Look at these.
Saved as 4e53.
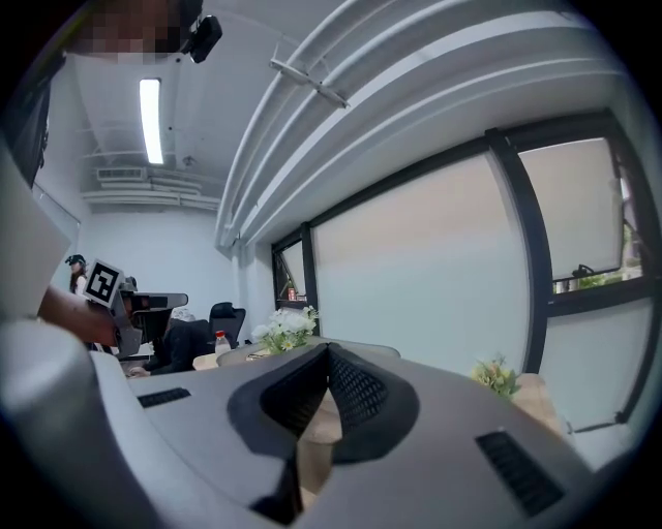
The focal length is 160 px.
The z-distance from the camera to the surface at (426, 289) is 32.0 inches.
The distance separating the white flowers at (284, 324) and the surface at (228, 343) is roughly 15.2 inches.
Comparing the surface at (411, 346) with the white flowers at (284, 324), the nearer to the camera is the white flowers at (284, 324).
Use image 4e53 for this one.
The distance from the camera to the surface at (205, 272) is 87.2 inches.
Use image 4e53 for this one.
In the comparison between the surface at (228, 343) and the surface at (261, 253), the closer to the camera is the surface at (228, 343).
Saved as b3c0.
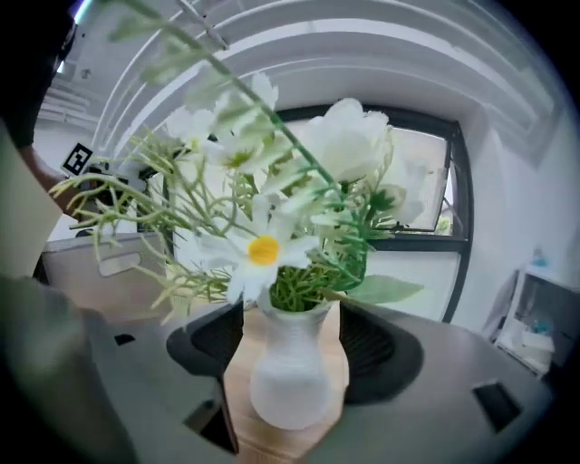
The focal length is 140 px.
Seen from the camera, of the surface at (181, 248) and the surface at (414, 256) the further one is the surface at (181, 248).
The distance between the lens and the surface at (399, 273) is 27.8 inches.
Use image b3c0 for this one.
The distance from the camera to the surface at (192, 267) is 43.8 inches.
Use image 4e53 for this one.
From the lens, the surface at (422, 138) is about 22.7 inches away.
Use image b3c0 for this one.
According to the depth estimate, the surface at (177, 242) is 45.0 inches from the camera.
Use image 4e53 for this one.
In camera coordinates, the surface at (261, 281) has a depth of 79.8 inches.
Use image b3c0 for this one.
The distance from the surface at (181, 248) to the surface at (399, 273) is 70.7 inches.
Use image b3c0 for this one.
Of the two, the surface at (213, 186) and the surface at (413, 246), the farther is the surface at (213, 186).
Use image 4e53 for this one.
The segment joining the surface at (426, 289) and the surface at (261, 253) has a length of 79.0 inches.
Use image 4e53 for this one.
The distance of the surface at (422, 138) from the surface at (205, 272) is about 123.4 inches.
